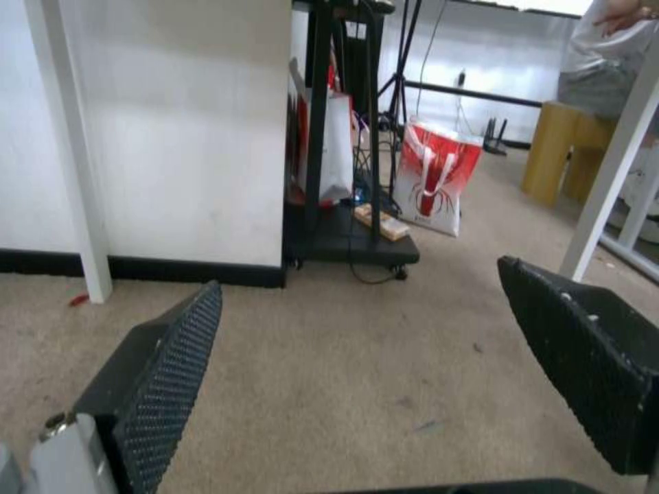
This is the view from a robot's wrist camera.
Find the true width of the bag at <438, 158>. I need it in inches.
10.1 in

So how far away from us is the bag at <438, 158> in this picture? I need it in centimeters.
128.6 cm

